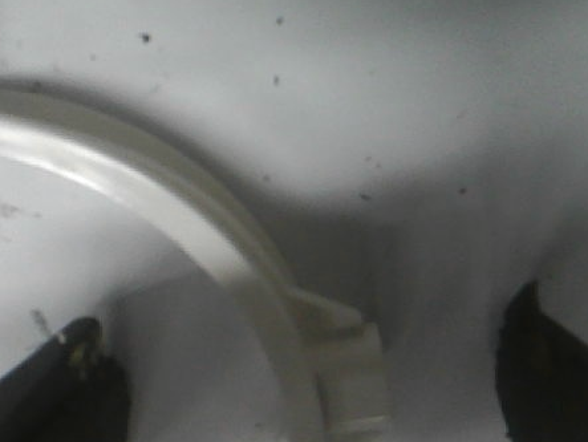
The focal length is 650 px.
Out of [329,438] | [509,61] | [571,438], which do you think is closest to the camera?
[571,438]

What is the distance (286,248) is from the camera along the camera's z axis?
12.4cm

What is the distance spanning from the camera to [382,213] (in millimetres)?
122

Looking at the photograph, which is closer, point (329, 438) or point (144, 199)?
point (144, 199)

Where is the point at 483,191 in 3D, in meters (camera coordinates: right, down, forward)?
(0.035, -0.005, 0.121)

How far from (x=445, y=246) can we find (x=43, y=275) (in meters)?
0.077

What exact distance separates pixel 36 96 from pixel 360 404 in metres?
0.079

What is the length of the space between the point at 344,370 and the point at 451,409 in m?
0.031

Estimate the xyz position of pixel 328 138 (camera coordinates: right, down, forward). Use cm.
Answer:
(0.6, -1.5, 11.8)

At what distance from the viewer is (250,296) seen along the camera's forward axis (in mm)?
113

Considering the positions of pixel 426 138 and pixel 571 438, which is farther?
pixel 426 138

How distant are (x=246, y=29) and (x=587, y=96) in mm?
62

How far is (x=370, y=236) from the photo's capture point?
12.4 cm

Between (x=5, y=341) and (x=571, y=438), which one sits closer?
(x=571, y=438)

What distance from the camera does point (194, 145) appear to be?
0.118m

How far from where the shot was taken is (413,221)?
123mm

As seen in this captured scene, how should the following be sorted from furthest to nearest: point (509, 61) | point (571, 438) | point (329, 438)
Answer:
1. point (329, 438)
2. point (509, 61)
3. point (571, 438)

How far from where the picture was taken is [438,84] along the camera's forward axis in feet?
0.379

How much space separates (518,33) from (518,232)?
3.7 cm

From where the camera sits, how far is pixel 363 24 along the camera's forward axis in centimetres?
11.2

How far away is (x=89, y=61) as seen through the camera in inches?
4.46

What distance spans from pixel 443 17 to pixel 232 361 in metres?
0.076

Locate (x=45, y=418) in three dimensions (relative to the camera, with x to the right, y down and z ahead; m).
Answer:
(-0.033, 0.026, 0.090)
